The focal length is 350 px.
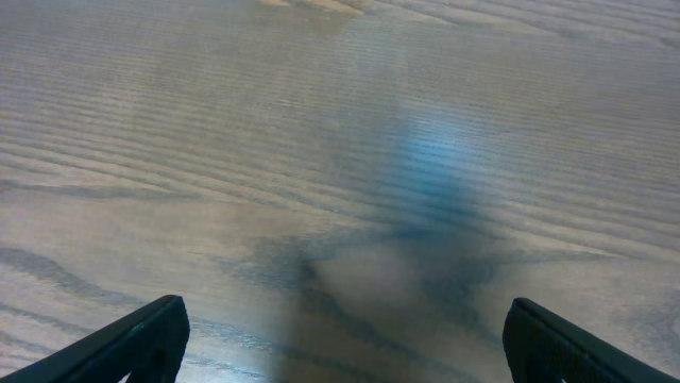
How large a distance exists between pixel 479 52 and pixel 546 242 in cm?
15.4

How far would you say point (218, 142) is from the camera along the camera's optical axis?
0.233 meters

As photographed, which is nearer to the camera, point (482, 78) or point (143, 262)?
point (143, 262)

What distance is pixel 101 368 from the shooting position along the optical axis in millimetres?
64

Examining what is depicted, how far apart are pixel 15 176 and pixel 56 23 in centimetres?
14.1

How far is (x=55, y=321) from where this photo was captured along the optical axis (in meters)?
0.184

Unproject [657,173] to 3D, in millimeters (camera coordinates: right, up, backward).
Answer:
(206, 12, -224)

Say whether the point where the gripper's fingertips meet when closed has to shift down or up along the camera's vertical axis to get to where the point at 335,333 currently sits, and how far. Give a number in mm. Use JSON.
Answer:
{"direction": "down", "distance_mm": 41}

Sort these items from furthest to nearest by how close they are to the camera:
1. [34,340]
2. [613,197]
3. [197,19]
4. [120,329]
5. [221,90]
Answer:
[197,19], [221,90], [613,197], [34,340], [120,329]

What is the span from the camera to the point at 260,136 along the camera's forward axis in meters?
0.234

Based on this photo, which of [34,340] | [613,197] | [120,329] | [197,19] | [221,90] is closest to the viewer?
[120,329]

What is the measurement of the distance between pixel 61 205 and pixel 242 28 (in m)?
0.182

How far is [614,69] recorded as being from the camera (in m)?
0.263

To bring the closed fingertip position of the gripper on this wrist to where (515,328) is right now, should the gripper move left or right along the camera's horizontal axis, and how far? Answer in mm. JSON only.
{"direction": "right", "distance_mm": 46}

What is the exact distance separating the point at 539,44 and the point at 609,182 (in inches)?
4.92

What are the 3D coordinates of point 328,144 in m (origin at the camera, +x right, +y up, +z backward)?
(-0.009, 0.032, -0.232)

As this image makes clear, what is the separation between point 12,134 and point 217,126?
0.461 feet

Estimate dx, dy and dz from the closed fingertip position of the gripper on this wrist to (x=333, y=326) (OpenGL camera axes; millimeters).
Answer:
(-4, -38, -89)

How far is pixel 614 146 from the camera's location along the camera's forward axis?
0.764ft

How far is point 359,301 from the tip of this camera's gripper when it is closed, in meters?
0.099

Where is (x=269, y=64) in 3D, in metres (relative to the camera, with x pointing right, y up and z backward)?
(-0.056, 0.097, -0.262)

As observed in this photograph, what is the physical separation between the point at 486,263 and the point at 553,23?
220 mm

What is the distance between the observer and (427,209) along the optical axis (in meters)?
0.213

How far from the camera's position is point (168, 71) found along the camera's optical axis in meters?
0.259

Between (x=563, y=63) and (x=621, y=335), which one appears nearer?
(x=621, y=335)

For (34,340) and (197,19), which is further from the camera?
(197,19)

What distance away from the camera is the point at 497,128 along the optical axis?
23.8 cm
